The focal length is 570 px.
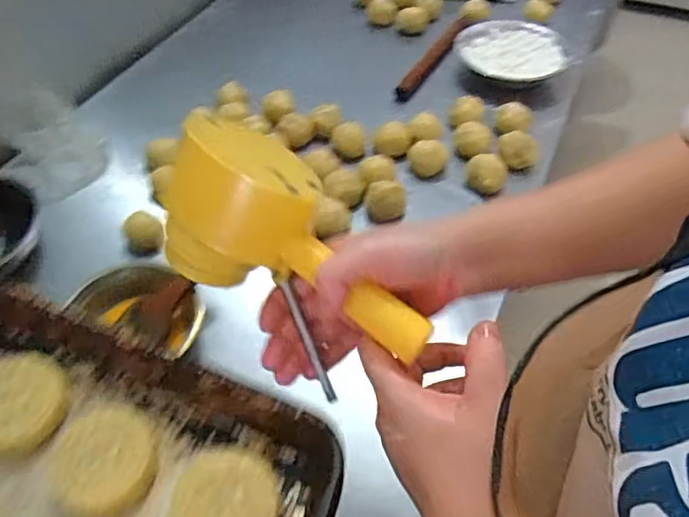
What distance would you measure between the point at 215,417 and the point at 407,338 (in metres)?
0.17

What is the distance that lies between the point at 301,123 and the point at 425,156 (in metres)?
0.20

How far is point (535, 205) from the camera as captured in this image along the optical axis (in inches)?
14.96

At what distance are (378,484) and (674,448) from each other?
38.9 centimetres

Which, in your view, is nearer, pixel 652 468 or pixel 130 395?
pixel 652 468

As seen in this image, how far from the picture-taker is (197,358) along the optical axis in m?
0.68

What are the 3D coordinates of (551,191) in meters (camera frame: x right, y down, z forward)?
(0.137, -0.045, 0.386)

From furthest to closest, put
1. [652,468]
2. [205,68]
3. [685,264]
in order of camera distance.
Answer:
[205,68] > [685,264] > [652,468]

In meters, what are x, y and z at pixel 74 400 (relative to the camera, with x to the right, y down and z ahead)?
(-0.206, 0.108, 0.435)

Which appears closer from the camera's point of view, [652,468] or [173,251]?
[652,468]

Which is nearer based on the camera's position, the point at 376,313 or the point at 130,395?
the point at 376,313

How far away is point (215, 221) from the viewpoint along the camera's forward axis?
1.192 feet

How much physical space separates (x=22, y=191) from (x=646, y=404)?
82.4 cm

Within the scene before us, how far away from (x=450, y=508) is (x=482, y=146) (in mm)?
629

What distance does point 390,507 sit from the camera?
0.57 m

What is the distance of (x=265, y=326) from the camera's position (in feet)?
1.27

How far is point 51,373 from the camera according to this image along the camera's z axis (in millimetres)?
432

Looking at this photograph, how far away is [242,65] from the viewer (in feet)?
4.11

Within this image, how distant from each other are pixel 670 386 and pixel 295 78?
1.20 meters

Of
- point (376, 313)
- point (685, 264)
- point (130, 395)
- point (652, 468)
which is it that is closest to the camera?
point (652, 468)

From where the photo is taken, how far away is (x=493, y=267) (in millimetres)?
381

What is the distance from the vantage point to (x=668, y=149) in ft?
1.28

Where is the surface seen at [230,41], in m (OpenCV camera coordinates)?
(-0.251, -0.478, 1.221)
